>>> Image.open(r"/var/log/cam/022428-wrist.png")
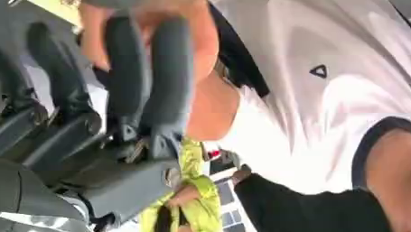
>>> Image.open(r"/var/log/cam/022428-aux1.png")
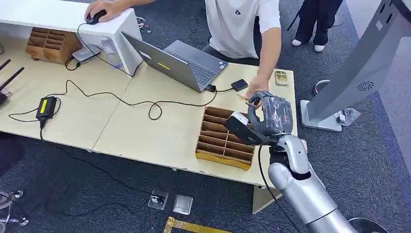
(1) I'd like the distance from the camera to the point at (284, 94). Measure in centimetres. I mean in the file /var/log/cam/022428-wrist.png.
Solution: 64.2
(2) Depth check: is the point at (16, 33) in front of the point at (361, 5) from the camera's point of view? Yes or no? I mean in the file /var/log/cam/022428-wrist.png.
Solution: no
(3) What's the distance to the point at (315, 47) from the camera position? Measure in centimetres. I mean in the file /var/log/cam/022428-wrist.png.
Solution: 66.3
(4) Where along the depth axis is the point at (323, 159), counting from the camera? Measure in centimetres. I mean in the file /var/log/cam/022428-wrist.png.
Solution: 65.1
